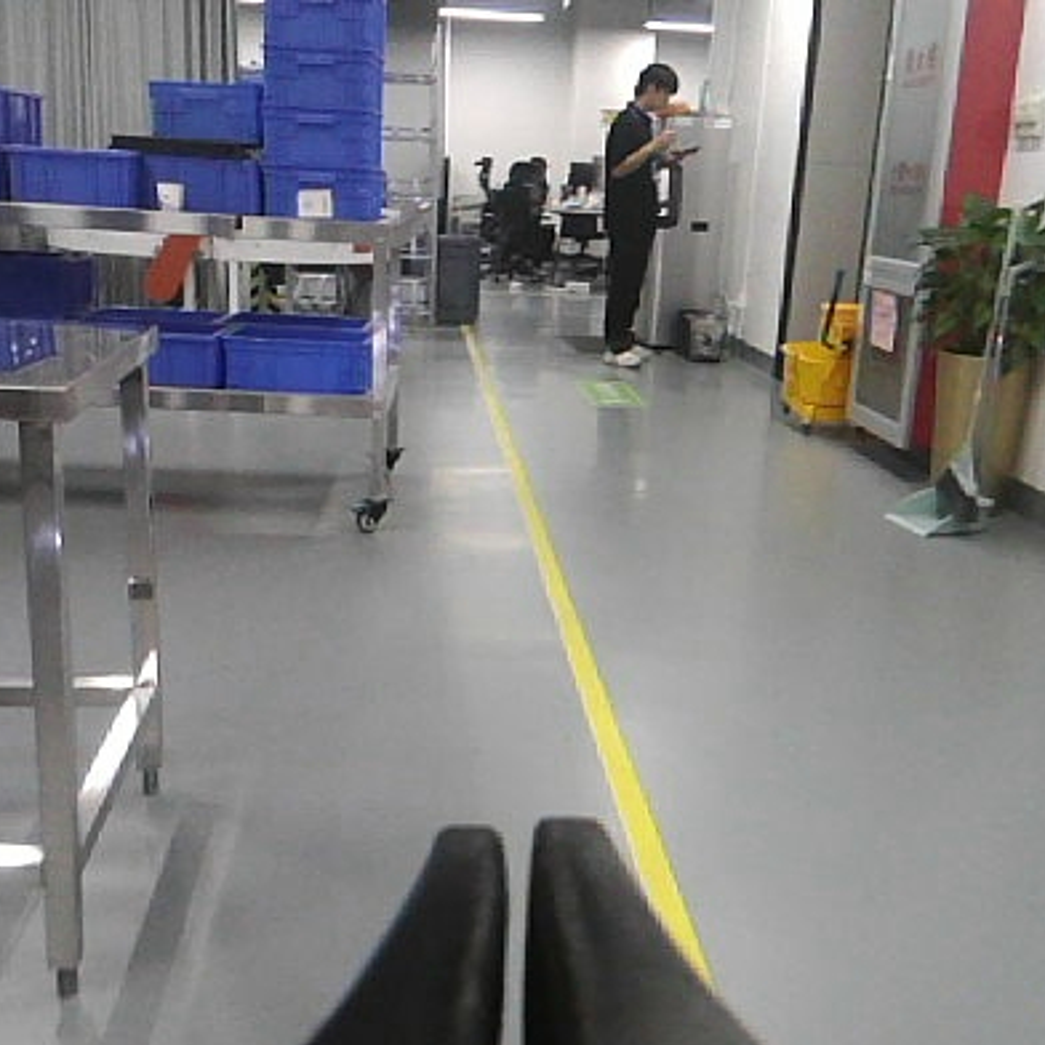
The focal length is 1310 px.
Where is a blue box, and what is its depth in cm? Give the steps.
Location: (49, 174)
Edges: (8, 175), (141, 179)
Apparent size = √((141 − 8)² + (179 − 175)²) = 133 px
Actual size ≈ 37.3 cm
Depth = focal length × actual size ÷ apparent size = 1310 × 37.3 ÷ 133 = 367.4 cm
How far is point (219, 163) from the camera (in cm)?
371.5
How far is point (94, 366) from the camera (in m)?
1.621
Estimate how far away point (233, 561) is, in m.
3.450
